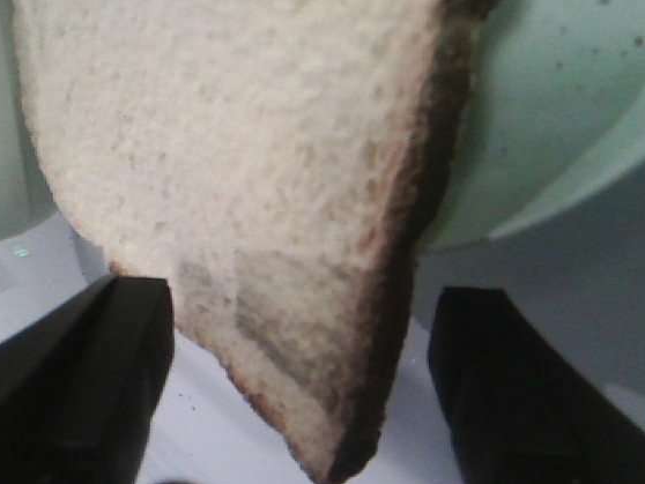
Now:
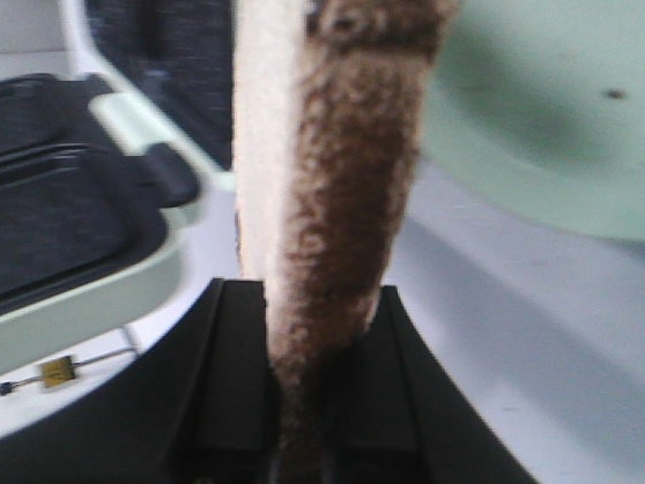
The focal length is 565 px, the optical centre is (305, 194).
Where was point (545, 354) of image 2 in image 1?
hidden
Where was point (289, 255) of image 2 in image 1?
moved
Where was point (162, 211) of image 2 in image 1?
out of view
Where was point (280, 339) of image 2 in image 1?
moved
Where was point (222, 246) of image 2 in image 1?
[32, 290]
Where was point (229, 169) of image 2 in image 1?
out of view
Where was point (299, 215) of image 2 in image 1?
moved
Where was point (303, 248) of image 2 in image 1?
moved
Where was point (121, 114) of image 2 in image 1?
out of view
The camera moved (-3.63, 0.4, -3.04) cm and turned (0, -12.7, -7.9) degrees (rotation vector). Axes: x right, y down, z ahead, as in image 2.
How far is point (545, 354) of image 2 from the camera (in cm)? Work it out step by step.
Same point in image 1: hidden, so can't triangulate
Depth ≈ 19.9 cm
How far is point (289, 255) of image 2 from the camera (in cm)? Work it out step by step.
Same point in image 1: it moved, so can't triangulate
Depth ≈ 7.7 cm
